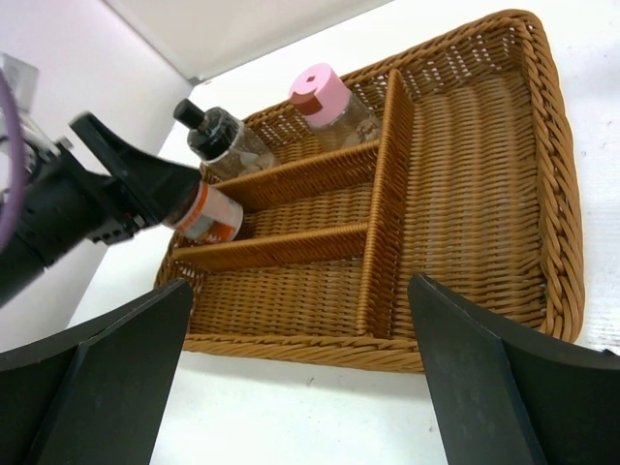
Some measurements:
How far apart sideways are the gripper tips and the tray near 562,194, and in what direction?
(A) 15.2cm right
(B) 15.2cm left
Answer: (A) 15.2cm right
How far must you still advance to be level with the tray near 562,194?
(A) 15.4cm
(B) 30.7cm
(C) 7.8cm
Answer: (C) 7.8cm
